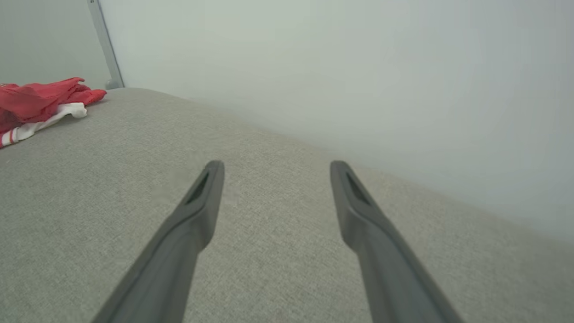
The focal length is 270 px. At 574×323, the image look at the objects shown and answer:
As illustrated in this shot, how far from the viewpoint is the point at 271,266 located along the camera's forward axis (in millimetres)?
209

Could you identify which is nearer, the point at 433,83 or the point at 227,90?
the point at 433,83

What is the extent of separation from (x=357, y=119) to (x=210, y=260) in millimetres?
361

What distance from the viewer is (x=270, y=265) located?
0.209 metres

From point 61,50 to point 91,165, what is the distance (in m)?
0.677

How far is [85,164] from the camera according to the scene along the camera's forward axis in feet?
0.980

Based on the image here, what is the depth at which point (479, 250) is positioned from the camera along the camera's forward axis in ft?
0.786

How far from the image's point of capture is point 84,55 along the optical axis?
0.769 metres

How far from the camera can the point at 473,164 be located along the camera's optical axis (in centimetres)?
41.3

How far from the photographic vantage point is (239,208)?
0.841 ft

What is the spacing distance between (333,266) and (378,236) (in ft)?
0.498

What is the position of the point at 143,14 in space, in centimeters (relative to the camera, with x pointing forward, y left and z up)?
(66.2, 37.5, 38.5)

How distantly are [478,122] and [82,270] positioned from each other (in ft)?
1.600

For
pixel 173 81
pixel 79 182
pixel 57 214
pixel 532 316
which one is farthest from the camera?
pixel 173 81

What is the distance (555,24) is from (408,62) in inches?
6.37

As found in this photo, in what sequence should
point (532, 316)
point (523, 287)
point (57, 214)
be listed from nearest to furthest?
point (532, 316), point (523, 287), point (57, 214)

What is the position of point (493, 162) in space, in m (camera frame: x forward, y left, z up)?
(0.397, -0.302, -0.002)

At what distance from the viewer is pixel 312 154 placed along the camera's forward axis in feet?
1.161

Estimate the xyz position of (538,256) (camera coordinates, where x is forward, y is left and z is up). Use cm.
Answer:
(24.2, -22.6, -8.6)

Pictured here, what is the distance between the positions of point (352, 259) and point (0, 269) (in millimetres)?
280

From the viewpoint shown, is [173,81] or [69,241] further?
[173,81]

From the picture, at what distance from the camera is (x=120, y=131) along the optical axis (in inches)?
14.47

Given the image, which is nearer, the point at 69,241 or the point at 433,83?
the point at 69,241
